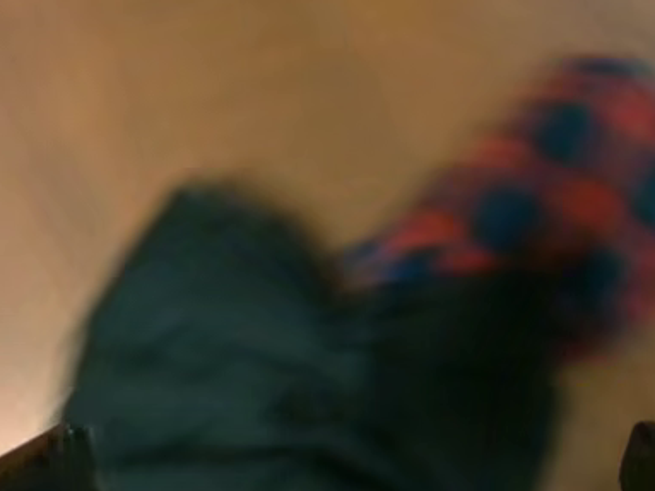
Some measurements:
Query: Estimate the camera's range to the spot at pixel column 94, row 74.
Result: About 0.420 m.
Query: Which sits closer to the camera, the spot at pixel column 344, row 329 or the spot at pixel column 464, row 112, in this frame?
Result: Closer: the spot at pixel column 344, row 329
Query: Report the depth value at the spot at pixel column 520, row 430.
Result: Close to 0.341 m.
Query: Which one is farther, camera-wise: the spot at pixel column 529, row 233 or the spot at pixel column 515, row 60?
Result: The spot at pixel column 515, row 60 is more distant.
Query: What's the distance to the spot at pixel column 230, row 226 from the camera position?
Result: It's about 0.381 m away.
